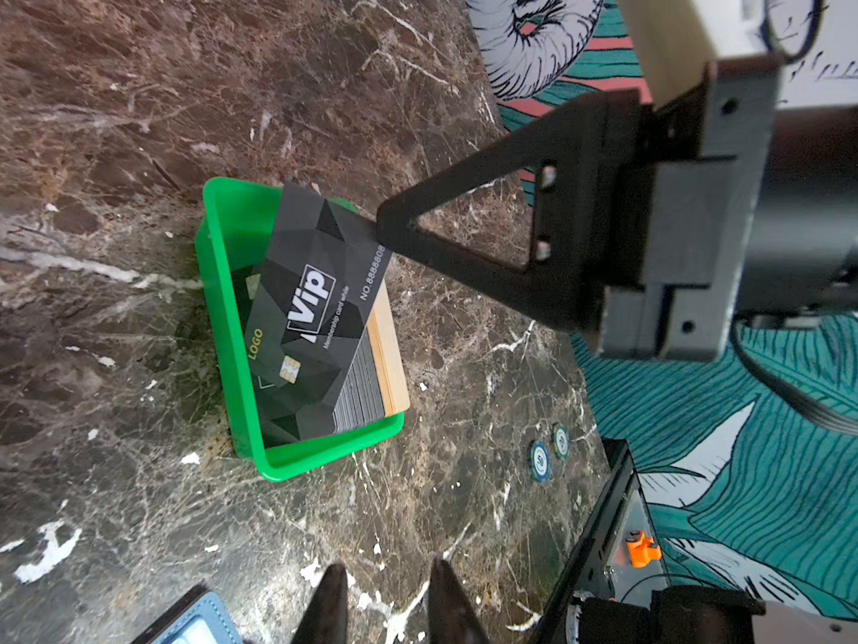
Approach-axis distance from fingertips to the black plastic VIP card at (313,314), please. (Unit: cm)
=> 11.4 cm or so.
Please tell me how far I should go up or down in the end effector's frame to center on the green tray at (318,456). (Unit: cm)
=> Shift 4.2 cm down.
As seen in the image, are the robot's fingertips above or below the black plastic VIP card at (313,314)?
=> In the image, the robot's fingertips are below the black plastic VIP card at (313,314).
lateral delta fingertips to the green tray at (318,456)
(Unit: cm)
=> 3.0 cm to the left, approximately.
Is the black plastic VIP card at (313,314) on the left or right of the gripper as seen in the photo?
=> The black plastic VIP card at (313,314)? left.
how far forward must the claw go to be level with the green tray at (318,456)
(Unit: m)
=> 0.093 m or so.
